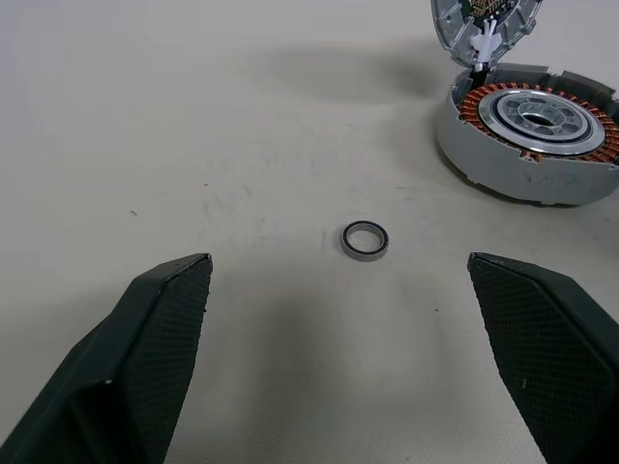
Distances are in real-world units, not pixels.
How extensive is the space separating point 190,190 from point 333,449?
0.429ft

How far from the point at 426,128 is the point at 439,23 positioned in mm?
57

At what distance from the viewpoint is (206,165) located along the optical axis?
20.1 cm

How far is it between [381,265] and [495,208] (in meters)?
0.07

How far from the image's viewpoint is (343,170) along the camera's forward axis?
7.92 inches

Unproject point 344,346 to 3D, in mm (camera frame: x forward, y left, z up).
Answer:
(137, -13, -41)

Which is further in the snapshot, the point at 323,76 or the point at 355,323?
the point at 323,76

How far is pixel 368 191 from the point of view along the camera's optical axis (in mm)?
191

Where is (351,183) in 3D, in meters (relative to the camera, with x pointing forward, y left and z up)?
(0.195, -0.022, 0.025)

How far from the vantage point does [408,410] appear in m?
0.12

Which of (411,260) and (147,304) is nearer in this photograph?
(147,304)

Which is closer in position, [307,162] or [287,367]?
[287,367]

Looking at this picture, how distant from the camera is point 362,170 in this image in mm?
201

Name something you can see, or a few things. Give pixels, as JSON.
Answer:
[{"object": "tiny loose ring", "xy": [365, 241]}]

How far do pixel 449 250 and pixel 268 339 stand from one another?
0.283 ft

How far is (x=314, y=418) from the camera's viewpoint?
0.398ft

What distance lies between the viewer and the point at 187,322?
8.4cm

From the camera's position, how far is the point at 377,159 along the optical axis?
0.21 m
